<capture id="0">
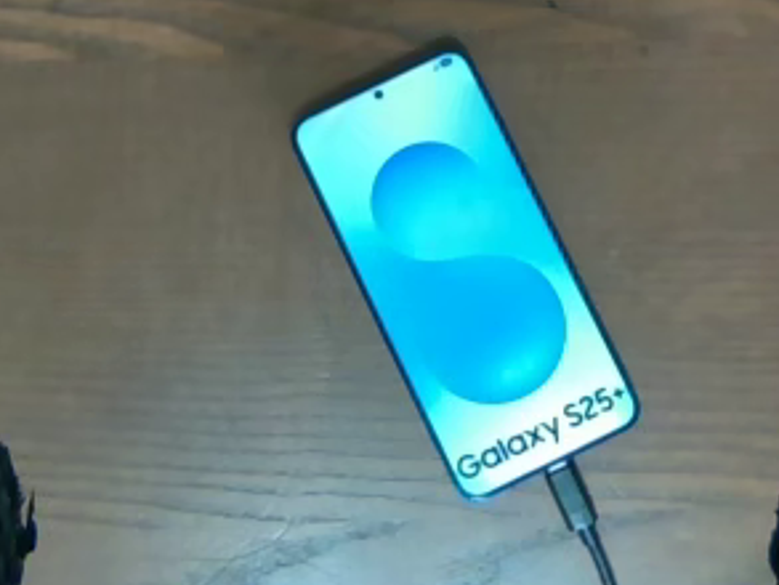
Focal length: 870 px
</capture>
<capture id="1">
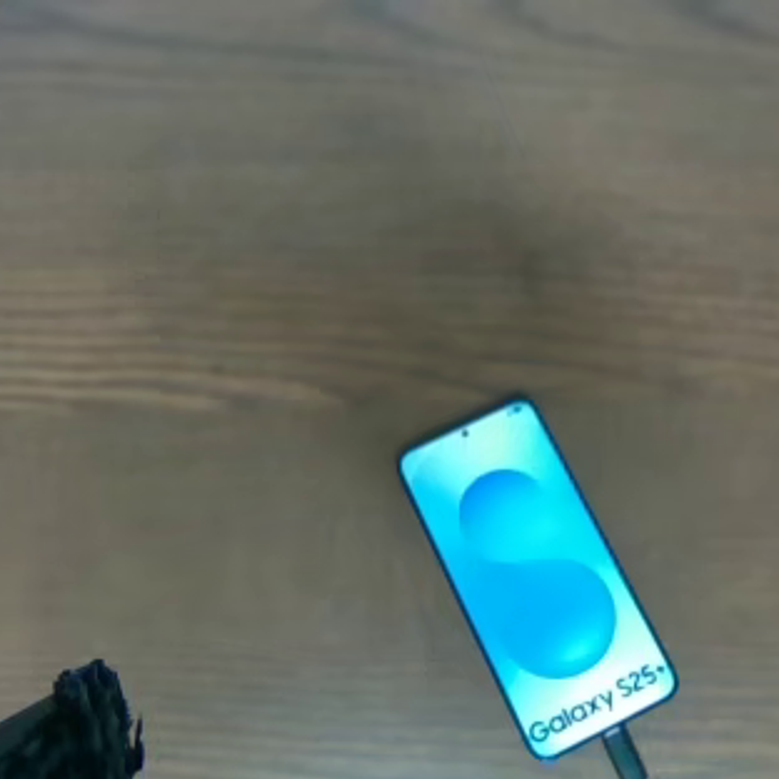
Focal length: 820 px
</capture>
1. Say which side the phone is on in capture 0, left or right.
Right
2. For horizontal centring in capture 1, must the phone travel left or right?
Left
